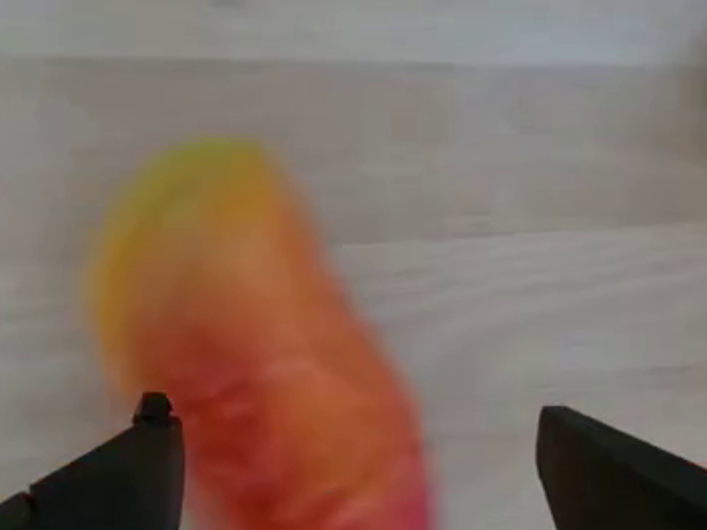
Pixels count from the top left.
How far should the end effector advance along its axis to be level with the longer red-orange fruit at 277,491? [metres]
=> 0.005
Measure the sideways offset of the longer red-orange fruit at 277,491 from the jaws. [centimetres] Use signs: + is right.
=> -1.4
